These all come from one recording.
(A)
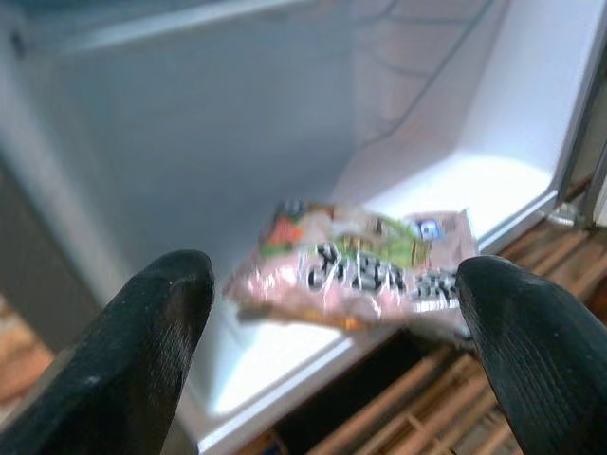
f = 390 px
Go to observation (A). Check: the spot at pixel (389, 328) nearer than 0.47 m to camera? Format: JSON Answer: {"result": true}
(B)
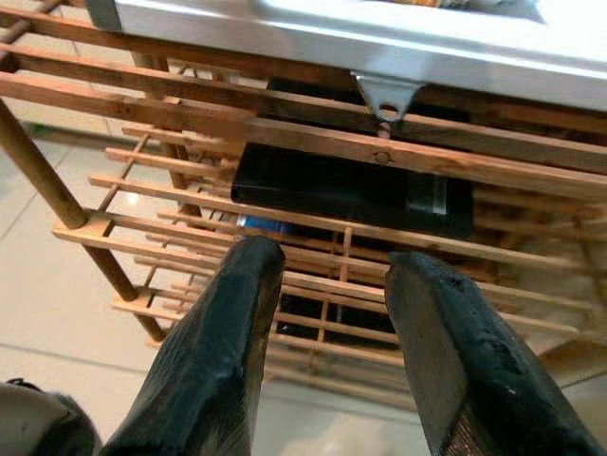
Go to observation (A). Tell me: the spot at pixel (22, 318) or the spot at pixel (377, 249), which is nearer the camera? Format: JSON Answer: {"result": "spot at pixel (22, 318)"}
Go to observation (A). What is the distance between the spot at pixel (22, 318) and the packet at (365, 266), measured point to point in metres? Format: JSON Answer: {"result_m": 0.172}
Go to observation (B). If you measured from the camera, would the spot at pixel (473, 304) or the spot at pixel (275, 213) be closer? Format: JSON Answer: {"result": "spot at pixel (473, 304)"}
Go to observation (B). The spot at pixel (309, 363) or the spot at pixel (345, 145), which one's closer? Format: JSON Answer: {"result": "spot at pixel (345, 145)"}
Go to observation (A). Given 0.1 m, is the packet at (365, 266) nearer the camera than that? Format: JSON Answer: {"result": false}
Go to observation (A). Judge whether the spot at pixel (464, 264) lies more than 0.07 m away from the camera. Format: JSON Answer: {"result": true}
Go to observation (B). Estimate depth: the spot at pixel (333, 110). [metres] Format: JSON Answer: {"result_m": 0.239}
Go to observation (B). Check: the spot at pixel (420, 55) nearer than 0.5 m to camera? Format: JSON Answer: {"result": true}
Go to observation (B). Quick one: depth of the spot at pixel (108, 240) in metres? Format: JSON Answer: {"result_m": 0.425}
